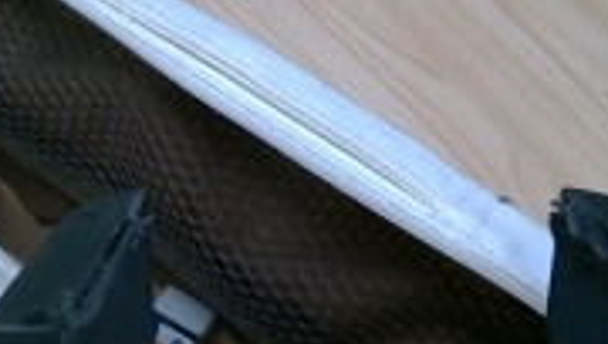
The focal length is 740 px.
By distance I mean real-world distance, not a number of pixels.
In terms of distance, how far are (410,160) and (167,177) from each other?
60 millimetres

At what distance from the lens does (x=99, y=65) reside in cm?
17.9

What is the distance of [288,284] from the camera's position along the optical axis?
166 mm

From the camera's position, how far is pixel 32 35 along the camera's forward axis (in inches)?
7.38

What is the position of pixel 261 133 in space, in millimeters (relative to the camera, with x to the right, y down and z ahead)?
(-8, -8, 146)

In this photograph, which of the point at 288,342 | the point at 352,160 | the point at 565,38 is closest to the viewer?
the point at 352,160

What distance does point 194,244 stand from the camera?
0.174m

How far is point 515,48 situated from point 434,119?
0.207 feet

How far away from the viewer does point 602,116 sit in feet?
1.017

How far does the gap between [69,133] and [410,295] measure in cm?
9.4

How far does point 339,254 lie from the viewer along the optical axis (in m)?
0.163

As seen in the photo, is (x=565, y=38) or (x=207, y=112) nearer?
(x=207, y=112)

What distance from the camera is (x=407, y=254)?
159 millimetres

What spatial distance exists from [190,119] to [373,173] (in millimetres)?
53

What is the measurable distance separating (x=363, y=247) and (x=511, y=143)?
152mm

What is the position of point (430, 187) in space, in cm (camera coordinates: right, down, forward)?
(2.4, 0.3, 14.2)

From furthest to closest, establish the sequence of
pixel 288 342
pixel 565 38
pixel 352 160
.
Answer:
1. pixel 565 38
2. pixel 288 342
3. pixel 352 160

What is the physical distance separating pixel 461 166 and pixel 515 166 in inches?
0.86

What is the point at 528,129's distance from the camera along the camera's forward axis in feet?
0.981

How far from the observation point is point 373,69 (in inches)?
12.21

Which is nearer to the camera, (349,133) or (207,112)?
(349,133)

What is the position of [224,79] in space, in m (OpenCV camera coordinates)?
(-0.016, -0.019, 0.153)
